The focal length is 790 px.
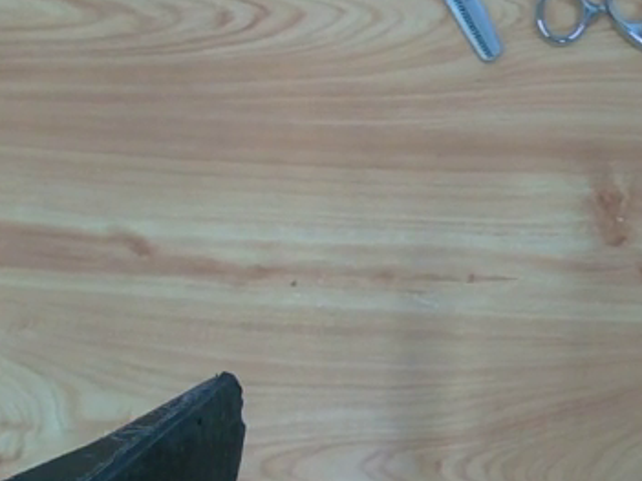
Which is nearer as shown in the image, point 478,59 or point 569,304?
point 569,304

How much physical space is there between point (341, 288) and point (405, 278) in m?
0.028

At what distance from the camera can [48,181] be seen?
1.278ft

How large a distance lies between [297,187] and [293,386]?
3.50 inches

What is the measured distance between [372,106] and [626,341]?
155 mm

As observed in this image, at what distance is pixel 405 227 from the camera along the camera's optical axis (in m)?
0.351

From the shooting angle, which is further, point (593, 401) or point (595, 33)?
point (595, 33)

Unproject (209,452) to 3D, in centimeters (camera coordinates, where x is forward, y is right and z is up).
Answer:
(13.4, -1.8, -3.5)

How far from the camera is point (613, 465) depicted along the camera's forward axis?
30.7 cm

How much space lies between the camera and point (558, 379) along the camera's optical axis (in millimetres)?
320

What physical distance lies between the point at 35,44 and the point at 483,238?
23.0 centimetres

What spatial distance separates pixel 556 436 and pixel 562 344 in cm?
3.9

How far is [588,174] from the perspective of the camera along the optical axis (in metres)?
0.340

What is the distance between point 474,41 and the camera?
0.364m

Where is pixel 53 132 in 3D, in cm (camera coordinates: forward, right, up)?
(39.5, -11.9, 4.8)

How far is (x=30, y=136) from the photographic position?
397 mm

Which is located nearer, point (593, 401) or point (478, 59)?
point (593, 401)

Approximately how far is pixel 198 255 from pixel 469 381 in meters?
0.132

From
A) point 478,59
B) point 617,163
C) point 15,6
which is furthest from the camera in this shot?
point 15,6

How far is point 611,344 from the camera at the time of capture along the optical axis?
319 mm

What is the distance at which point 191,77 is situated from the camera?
1.277ft

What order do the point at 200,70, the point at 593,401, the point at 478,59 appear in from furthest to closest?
the point at 200,70 > the point at 478,59 > the point at 593,401

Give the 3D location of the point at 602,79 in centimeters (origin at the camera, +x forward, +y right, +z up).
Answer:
(35.0, 12.8, 7.4)
